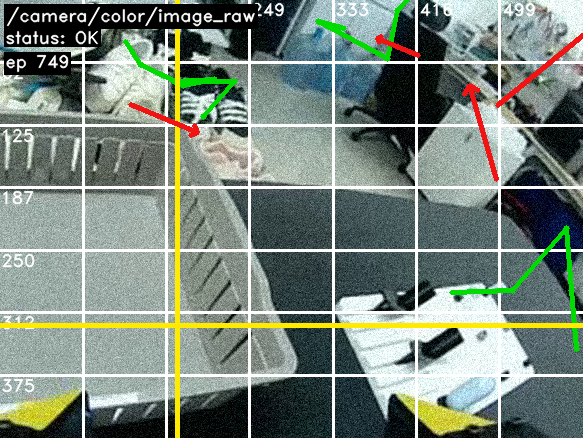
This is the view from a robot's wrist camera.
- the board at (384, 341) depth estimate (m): 0.39
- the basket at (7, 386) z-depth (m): 0.21
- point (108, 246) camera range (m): 0.33
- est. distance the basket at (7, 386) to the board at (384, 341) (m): 0.33
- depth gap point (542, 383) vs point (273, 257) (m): 0.08
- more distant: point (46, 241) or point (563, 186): point (563, 186)
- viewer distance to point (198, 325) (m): 0.31
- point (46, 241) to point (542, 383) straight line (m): 0.63
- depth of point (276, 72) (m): 3.12
